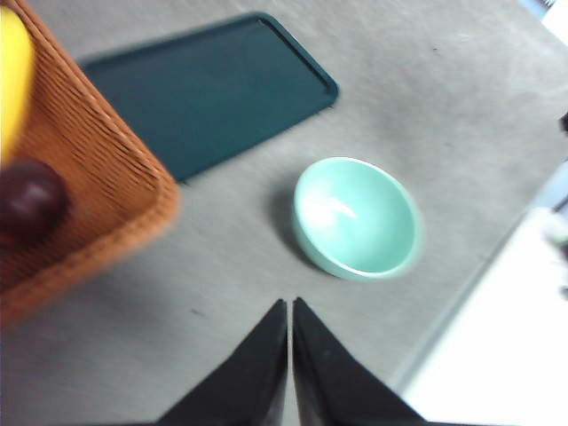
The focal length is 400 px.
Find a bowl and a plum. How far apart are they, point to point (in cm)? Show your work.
Bowl: pixel (357, 217), depth ≈ 42.8 cm
Plum: pixel (28, 202), depth ≈ 26.8 cm
Difference in the image plane ≈ 24.4 cm
Depth difference = 42.8 - 26.8 = 16.0 cm
Total distance = √(difference in the image plane² + depth difference²) = √(24.4² + 16.0²) = 29.2 cm
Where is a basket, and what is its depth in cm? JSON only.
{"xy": [97, 191], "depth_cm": 34.4}
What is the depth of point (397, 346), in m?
0.372
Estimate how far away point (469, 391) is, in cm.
37.2
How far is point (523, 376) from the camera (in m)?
0.398
